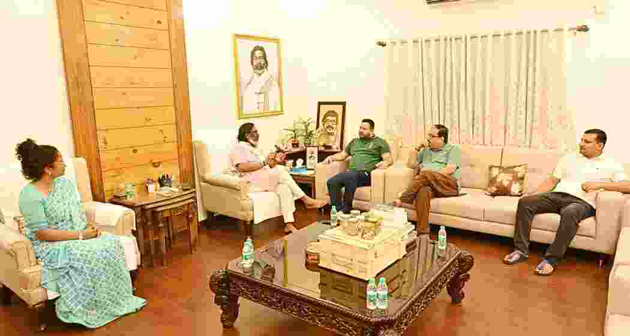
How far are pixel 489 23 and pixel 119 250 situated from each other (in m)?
4.00

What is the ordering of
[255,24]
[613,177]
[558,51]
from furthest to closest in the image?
[255,24], [558,51], [613,177]

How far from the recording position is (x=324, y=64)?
580 cm

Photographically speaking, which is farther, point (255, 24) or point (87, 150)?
point (255, 24)

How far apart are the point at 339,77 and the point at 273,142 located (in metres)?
1.15

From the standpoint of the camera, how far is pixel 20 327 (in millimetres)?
2883

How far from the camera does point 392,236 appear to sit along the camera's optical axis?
8.69 ft

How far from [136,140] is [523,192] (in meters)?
3.53

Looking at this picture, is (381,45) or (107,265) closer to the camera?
(107,265)

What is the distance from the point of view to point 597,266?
140 inches

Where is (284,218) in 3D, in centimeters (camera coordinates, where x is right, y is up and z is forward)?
(-30, -49, 453)

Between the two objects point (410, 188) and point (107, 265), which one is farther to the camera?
point (410, 188)

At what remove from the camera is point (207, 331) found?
278 cm

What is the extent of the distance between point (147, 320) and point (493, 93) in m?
3.79

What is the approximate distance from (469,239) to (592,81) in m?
1.84

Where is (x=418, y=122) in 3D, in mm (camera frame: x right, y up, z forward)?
(1150, 504, 5141)

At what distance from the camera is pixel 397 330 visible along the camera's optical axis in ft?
7.29

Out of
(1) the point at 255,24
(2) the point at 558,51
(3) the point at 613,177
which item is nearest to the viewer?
(3) the point at 613,177

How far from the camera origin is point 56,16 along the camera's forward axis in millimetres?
3512

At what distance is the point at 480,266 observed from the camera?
11.9 feet

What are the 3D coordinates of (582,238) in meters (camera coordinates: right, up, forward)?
(2.06, -0.54, 3.55)

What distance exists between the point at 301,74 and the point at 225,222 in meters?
2.15

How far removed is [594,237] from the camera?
11.5ft
